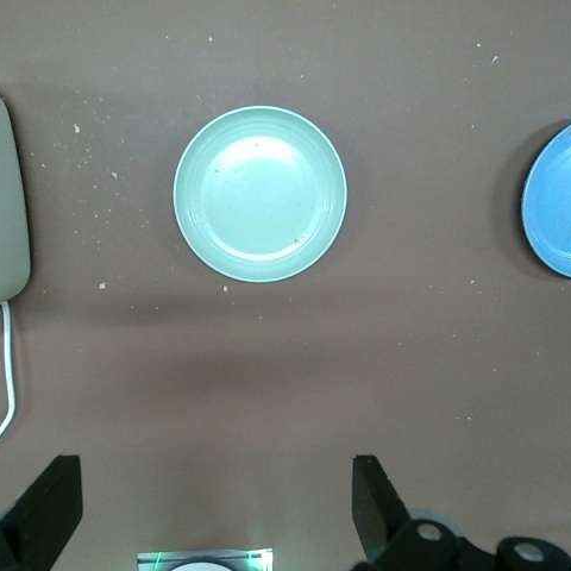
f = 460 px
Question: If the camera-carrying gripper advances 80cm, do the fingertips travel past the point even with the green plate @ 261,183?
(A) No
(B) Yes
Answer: (B)

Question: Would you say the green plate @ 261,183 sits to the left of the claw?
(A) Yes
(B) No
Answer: (B)

